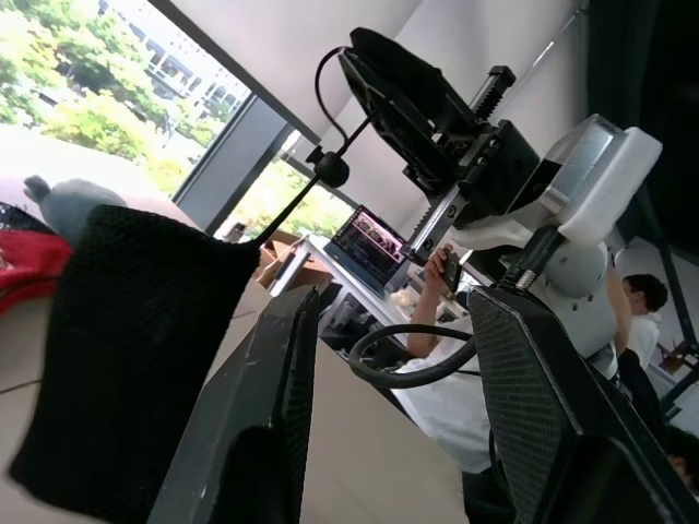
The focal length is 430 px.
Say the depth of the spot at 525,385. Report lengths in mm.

71 mm.

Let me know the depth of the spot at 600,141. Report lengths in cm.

15.0 cm.

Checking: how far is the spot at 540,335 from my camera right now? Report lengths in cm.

7.3 cm.

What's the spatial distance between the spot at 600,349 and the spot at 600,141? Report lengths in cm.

15.1 cm.

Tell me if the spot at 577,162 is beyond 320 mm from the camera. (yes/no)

No.

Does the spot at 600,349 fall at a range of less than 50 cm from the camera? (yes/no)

Yes.

